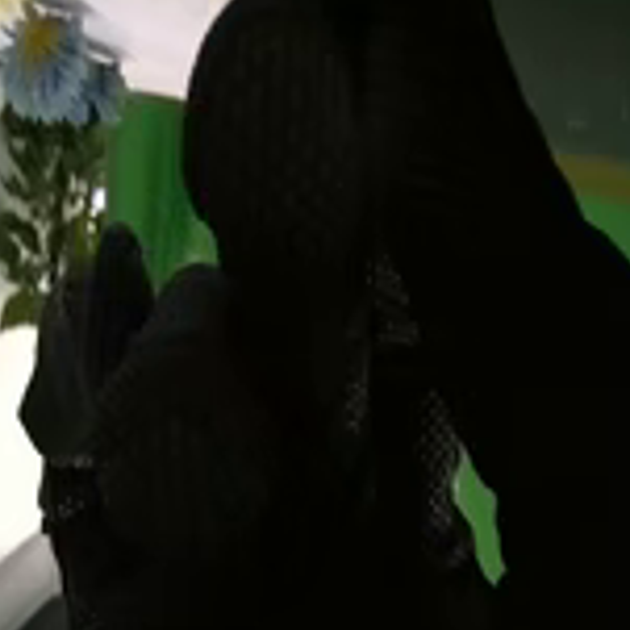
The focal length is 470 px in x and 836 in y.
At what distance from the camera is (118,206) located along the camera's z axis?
1338 millimetres

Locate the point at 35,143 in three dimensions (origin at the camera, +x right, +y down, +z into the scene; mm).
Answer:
(-1628, -561, 2614)

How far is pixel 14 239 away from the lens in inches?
104.06

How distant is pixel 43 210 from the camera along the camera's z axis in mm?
2642

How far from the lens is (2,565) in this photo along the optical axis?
9.807ft

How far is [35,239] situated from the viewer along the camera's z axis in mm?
2647

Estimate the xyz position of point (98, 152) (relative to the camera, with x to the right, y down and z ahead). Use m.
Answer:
(-1.277, -0.538, 2.673)

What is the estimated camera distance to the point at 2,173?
2653 millimetres

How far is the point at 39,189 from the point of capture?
2627mm

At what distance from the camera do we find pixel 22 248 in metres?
2.65

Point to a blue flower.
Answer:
(47, 64)
